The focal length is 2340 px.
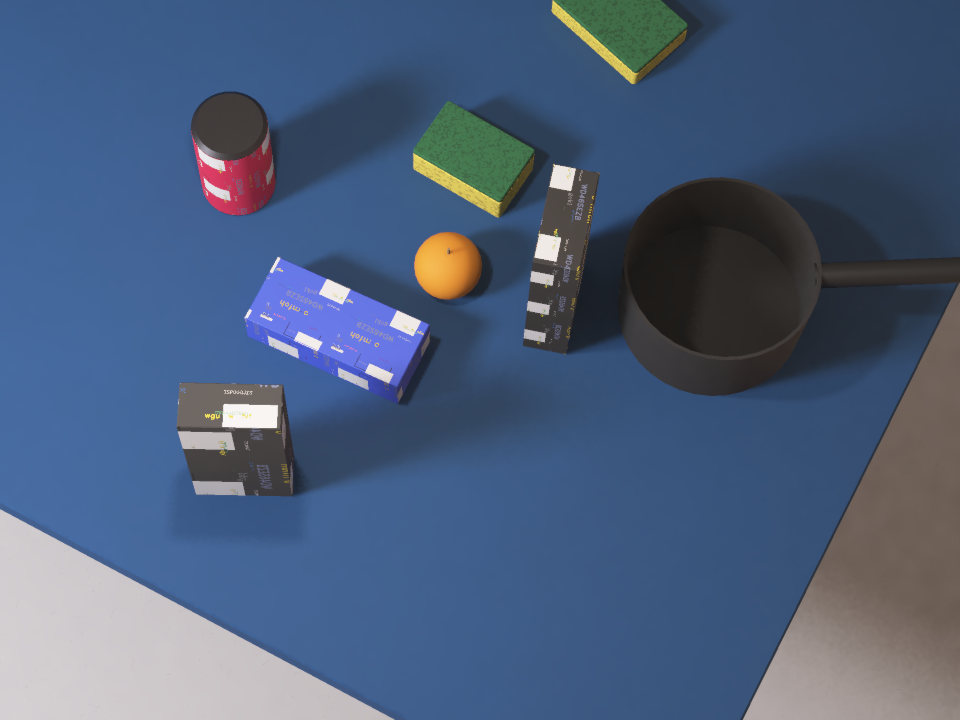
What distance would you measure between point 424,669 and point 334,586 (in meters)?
0.105

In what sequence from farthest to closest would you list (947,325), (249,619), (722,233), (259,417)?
(947,325) → (722,233) → (249,619) → (259,417)

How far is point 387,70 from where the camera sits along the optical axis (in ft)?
7.100

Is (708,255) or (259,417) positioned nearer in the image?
(259,417)

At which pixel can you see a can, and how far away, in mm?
(233, 152), 1996 mm

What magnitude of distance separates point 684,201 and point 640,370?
15.4cm

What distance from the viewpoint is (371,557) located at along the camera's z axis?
1.998 m

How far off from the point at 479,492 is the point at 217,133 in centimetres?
38.2

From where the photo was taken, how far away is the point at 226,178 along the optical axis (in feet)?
6.665

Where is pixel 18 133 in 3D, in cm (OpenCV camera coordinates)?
(-42.0, -20.6, 213.2)

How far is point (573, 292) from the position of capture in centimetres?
193.5

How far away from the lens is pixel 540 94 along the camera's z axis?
2159 mm

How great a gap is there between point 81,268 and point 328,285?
0.229 metres

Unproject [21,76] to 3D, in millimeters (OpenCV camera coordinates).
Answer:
(-422, -261, 2152)

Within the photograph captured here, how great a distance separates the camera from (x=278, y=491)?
6.567 feet

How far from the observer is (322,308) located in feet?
6.661

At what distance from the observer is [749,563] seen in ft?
6.575

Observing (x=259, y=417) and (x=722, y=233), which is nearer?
(x=259, y=417)
